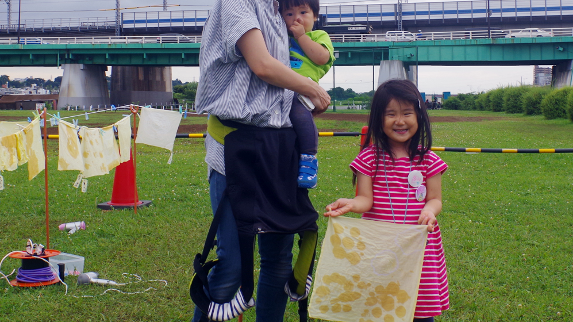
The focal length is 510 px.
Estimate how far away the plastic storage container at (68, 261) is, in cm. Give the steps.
Edge pixels: (49, 260), (83, 267)
Actual size ~ 28.5 cm
Size in the image = sqrt((83 - 49)**2 + (267 - 260)**2) = 35 px
Depth = focal length * actual size / size in the image = 510 * 28.5 / 35 = 415.3 cm
